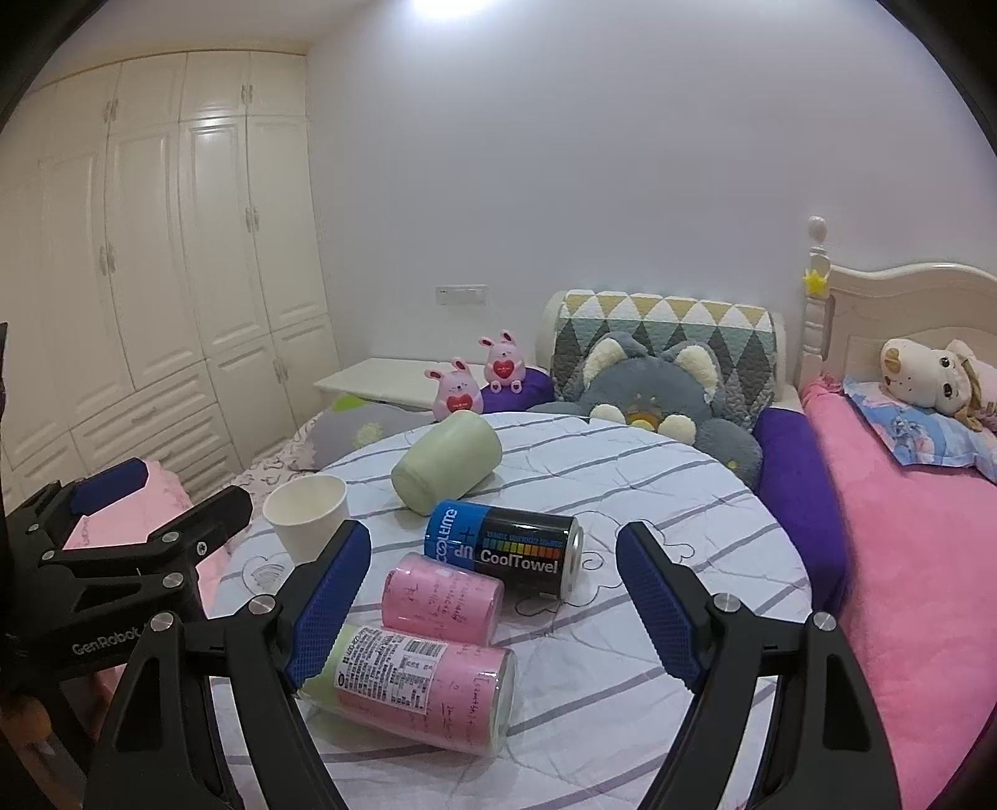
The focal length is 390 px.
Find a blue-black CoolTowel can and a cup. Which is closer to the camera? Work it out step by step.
Blue-black CoolTowel can: pixel (528, 549), depth ~ 25.2 cm
Cup: pixel (303, 501), depth ~ 30.0 cm
Compare the depths: 25.2 < 30.0
Answer: blue-black CoolTowel can
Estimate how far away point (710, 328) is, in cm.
89.9
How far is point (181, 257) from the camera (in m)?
1.200
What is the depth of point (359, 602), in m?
0.276
